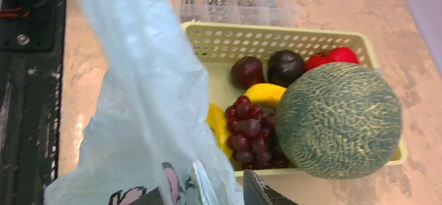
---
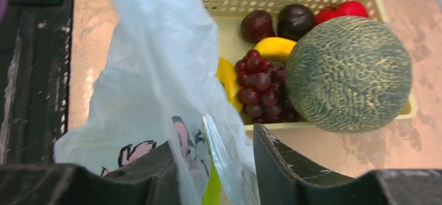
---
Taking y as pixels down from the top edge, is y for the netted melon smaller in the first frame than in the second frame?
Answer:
no
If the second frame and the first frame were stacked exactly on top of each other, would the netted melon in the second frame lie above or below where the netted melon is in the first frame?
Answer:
above
